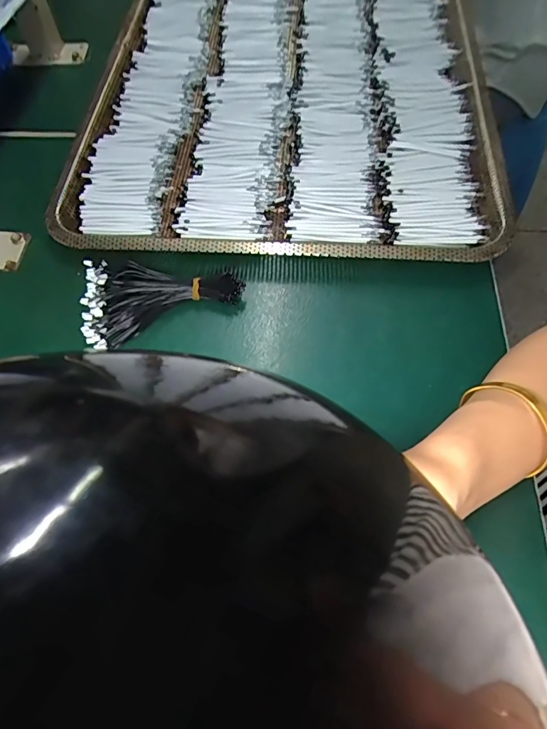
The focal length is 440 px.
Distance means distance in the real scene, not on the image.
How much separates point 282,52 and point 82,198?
291 millimetres

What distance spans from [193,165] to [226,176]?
1.63 inches

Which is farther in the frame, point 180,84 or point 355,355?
point 180,84

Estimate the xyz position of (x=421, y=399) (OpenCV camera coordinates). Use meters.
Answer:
(0.106, 0.025, 0.318)

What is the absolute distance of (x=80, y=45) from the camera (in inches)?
20.75

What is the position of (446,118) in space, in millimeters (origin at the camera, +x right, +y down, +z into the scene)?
(163, -232, 428)

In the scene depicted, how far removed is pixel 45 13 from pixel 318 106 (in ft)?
1.083

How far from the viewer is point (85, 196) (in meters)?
0.389

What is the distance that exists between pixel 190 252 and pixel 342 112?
0.219 metres

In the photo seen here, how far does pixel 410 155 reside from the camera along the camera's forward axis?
40.7 cm

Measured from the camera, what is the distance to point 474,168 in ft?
1.325

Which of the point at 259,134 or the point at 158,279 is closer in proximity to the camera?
the point at 158,279

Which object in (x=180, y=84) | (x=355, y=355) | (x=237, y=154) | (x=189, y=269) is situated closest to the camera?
(x=355, y=355)

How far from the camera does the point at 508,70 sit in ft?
2.826

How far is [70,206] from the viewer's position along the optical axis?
384 mm

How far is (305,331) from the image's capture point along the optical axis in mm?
340

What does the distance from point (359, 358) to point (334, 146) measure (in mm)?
214

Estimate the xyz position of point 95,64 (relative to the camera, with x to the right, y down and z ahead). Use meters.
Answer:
(-0.200, -0.337, 0.496)

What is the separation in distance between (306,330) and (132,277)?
0.147 metres

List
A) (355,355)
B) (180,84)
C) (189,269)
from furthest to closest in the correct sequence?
(180,84) > (189,269) > (355,355)

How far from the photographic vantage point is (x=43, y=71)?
1.670ft

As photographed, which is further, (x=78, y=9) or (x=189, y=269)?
(x=78, y=9)

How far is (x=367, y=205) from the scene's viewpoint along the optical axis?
1.256 feet
